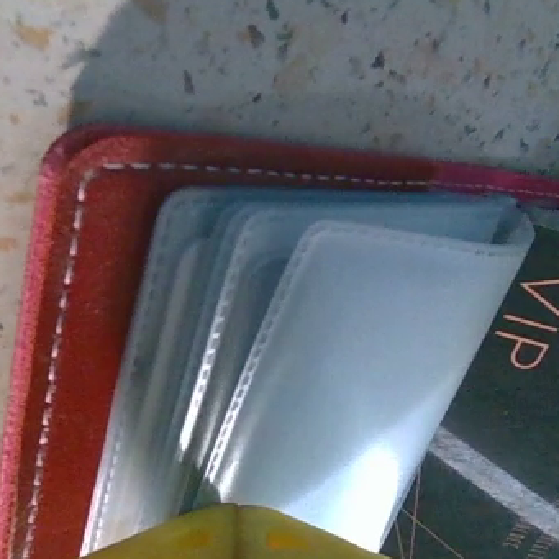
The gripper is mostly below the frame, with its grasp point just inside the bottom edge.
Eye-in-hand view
From fingertips to the red card holder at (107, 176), what's the distance? A rough figure will do.
~6 cm
